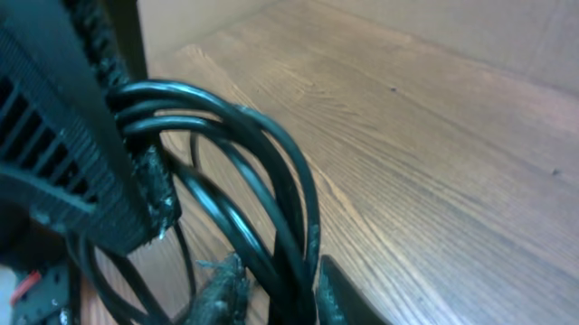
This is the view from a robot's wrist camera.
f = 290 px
Tell me the distance between the camera and pixel <109, 107>. Tell me briefly. 7.7 cm or so.
In this picture, how far from the camera is pixel <128, 102>? Tell me briefly. 7.9 cm, roughly.
Pixel <88, 35> is less than 3 cm from camera, true? Answer yes or no. No.
What's the distance to pixel <445, 16> from the camera position? Tell me briefly. 55.4 cm.
